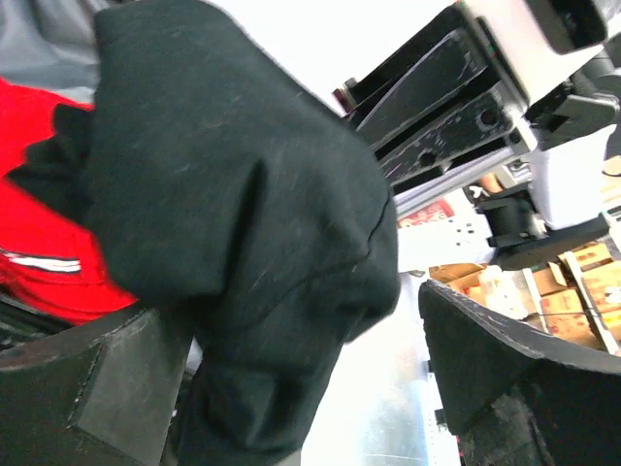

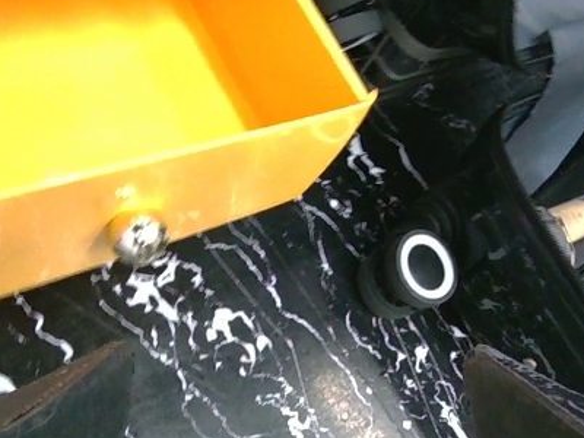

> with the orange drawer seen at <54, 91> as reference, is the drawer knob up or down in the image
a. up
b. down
b. down
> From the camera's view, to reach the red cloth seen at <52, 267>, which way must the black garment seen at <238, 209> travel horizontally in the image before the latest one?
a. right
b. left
b. left
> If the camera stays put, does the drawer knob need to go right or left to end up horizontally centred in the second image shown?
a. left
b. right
b. right
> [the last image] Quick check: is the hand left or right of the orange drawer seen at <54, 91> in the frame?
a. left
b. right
b. right
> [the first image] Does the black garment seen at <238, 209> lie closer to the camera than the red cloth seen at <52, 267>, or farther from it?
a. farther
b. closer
b. closer
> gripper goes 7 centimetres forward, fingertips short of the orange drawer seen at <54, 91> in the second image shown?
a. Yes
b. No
a. Yes
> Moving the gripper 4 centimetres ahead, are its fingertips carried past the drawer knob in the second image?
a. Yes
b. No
b. No
